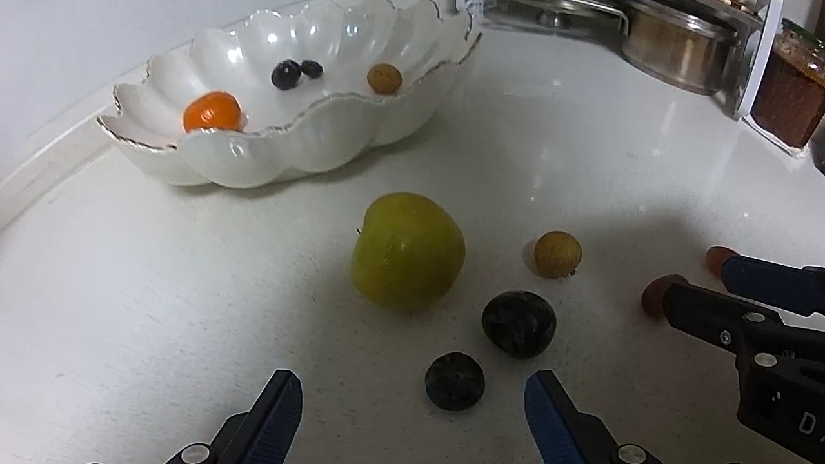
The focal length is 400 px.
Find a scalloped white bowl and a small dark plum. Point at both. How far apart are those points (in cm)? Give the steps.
Scalloped white bowl: pixel (288, 151), depth ≈ 17.9 cm
Small dark plum: pixel (455, 379), depth ≈ 13.8 cm
Gap in the image plane ≈ 12.3 cm
Depth gap = 17.9 − 13.8 = 4.1 cm
Total distance = √(gap in the image plane² + depth gap²) = √(12.3² + 4.1²) = 13.0 cm
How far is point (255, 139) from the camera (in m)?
0.163
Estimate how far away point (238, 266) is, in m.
0.192
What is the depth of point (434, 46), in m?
0.279
